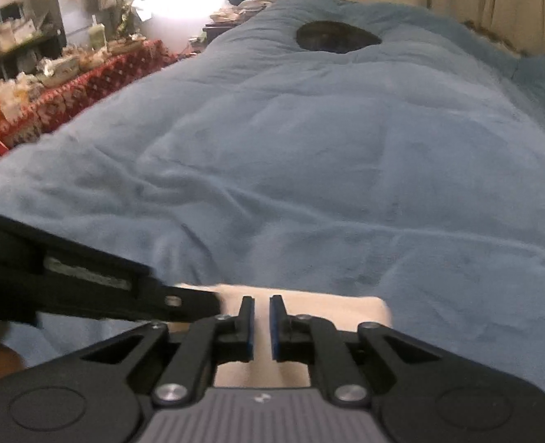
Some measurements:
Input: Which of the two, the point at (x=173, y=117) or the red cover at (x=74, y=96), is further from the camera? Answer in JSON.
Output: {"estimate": "red cover at (x=74, y=96)"}
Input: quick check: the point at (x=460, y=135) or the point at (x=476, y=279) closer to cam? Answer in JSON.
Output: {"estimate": "point at (x=476, y=279)"}
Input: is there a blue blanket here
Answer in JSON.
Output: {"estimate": true}
